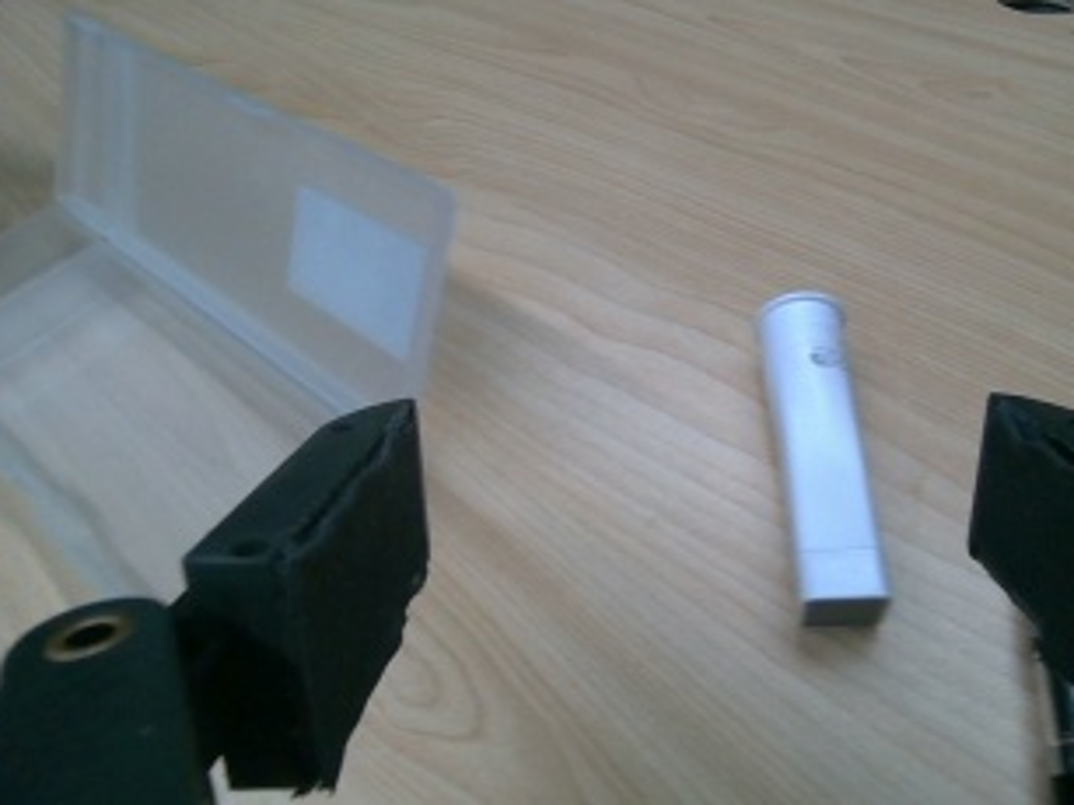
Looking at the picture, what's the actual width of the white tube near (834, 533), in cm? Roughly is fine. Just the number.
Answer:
2
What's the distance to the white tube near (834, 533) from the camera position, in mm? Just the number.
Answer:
174
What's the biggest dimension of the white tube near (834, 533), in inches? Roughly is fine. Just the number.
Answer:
4
